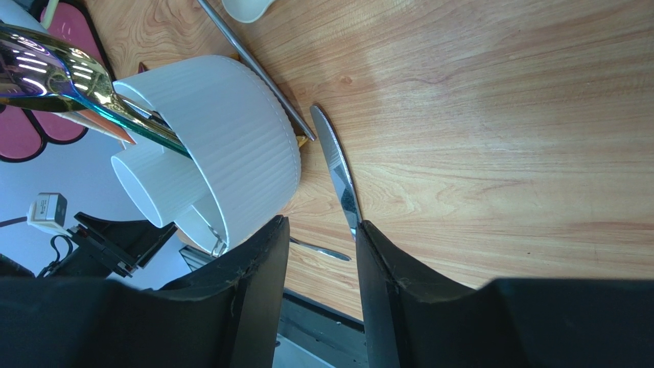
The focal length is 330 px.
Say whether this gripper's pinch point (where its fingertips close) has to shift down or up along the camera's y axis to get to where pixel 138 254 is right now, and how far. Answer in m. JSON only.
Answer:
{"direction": "down", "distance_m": 0.084}

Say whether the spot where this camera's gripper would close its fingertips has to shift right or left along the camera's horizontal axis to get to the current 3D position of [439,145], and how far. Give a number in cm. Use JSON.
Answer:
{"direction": "right", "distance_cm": 6.9}

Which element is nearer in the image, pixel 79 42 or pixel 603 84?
pixel 603 84

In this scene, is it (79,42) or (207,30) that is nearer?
(207,30)

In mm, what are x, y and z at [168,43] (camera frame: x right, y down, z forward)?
(-163, -147, 344)

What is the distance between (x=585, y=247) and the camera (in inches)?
6.51

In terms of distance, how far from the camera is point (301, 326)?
1.700 feet

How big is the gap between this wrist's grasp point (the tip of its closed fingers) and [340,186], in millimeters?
122

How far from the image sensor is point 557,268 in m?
0.182

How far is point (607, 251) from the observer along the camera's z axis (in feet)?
0.523

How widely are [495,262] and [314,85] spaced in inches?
6.65

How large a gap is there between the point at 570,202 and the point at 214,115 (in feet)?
0.673

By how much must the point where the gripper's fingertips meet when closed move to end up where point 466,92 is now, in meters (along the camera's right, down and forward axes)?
(0.073, -0.063, 0.016)

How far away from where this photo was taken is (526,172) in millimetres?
166

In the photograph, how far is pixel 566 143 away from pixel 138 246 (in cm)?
50.5

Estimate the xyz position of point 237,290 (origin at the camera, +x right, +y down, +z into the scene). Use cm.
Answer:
(-1.8, 2.2, 6.9)

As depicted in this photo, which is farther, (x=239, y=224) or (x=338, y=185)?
(x=338, y=185)

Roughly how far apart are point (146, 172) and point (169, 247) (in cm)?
71.3

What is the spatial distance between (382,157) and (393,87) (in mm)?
51

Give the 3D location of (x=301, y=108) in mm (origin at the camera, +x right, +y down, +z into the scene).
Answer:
(-17, -58, 258)

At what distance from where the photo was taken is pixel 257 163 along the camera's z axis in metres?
0.230

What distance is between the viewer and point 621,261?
0.157m

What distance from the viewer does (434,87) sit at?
176 millimetres

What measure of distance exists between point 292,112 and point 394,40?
0.350ft

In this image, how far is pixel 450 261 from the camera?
0.234 m

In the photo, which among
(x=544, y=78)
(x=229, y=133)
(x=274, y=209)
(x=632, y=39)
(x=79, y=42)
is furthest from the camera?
(x=79, y=42)

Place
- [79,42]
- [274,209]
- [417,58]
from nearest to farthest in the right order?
[417,58] → [274,209] → [79,42]
